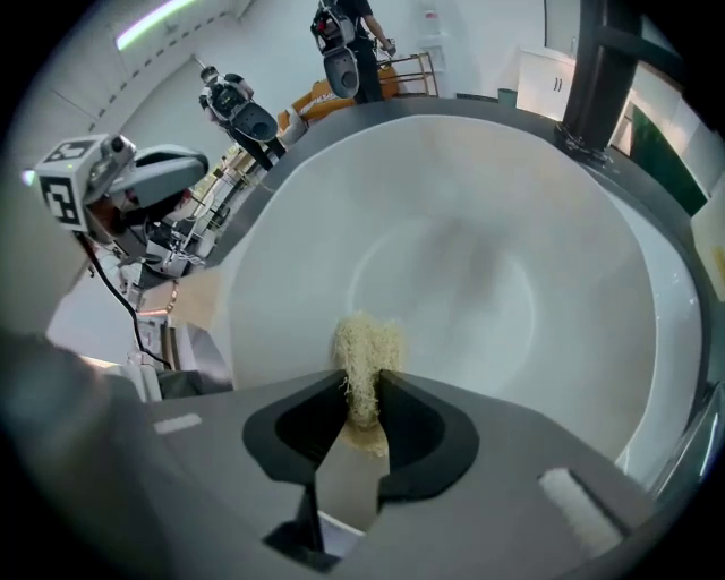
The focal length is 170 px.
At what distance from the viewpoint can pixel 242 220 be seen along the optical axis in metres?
0.216

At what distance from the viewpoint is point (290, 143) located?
226.3cm

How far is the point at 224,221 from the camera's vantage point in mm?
2210

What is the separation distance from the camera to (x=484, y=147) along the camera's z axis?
0.115m

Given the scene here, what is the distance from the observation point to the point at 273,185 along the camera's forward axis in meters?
0.211

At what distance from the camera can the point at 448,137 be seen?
4.84 inches

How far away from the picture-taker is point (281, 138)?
212.5 cm

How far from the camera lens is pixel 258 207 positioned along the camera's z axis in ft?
0.683
